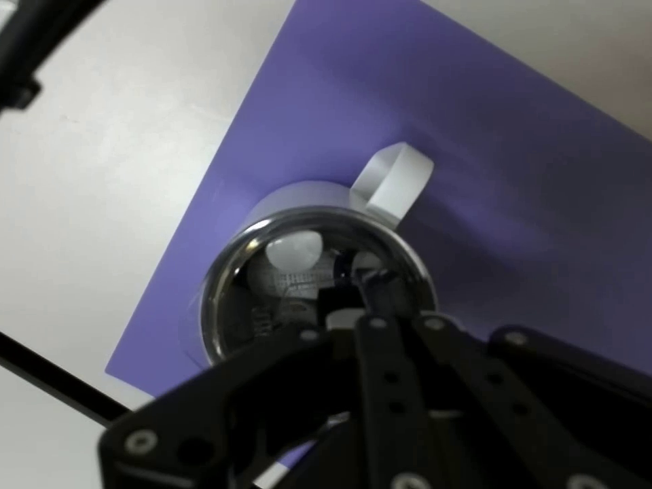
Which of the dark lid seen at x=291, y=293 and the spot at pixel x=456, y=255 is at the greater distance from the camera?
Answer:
The spot at pixel x=456, y=255
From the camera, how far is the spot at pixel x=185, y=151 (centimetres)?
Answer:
25.9 cm
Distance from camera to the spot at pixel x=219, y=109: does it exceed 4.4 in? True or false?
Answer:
True
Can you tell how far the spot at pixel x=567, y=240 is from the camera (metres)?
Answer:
0.275 m
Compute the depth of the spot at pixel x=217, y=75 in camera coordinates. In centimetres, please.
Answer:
25.1 cm
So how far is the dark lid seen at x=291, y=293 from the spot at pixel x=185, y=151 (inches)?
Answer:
4.5 in
